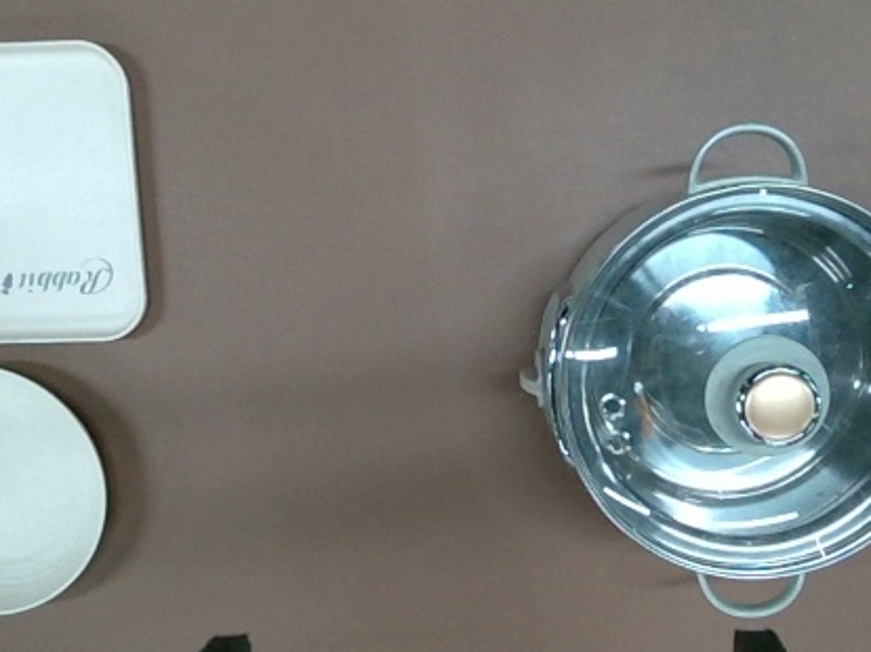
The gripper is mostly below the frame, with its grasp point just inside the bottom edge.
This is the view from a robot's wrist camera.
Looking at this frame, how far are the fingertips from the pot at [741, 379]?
31.1 cm.

